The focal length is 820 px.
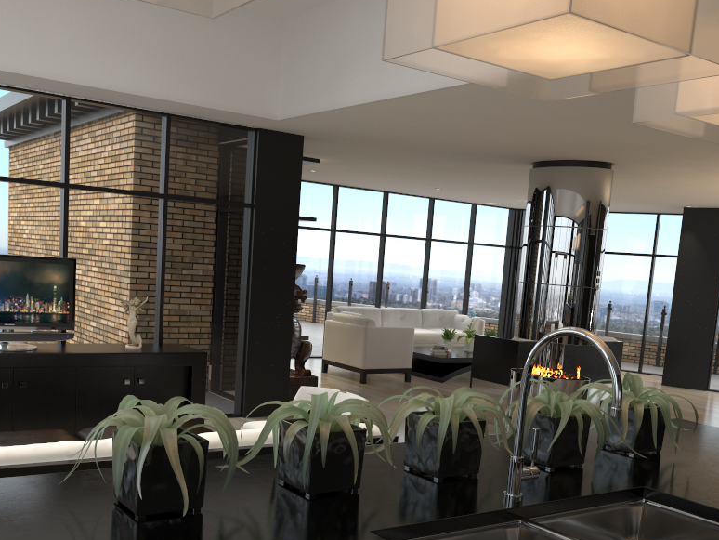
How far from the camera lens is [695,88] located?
228 cm

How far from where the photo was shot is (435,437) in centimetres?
200

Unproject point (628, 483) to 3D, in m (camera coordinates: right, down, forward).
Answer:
(0.70, 0.56, 2.09)

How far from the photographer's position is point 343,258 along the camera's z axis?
43.8 feet

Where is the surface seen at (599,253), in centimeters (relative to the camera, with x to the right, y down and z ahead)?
(243, -16, 841)

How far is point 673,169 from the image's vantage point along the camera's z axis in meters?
8.59

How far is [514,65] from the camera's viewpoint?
1999mm

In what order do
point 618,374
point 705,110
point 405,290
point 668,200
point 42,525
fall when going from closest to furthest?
point 42,525
point 618,374
point 705,110
point 668,200
point 405,290

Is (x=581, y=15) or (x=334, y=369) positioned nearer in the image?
(x=581, y=15)

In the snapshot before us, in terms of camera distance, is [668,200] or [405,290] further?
[405,290]

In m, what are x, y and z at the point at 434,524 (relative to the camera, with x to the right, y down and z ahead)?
(0.16, 0.53, 1.67)

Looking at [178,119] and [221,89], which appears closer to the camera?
[221,89]

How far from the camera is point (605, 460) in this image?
2351mm

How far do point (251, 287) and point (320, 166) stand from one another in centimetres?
330

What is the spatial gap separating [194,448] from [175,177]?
6.12 m

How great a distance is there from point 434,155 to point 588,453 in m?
6.66

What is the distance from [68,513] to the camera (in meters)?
1.55

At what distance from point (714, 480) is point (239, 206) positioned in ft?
20.1

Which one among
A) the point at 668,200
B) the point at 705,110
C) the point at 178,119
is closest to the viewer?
the point at 705,110

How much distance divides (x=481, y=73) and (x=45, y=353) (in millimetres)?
4928

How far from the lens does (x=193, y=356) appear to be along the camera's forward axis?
22.2 feet

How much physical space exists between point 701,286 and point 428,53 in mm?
11637

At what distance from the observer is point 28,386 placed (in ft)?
20.1
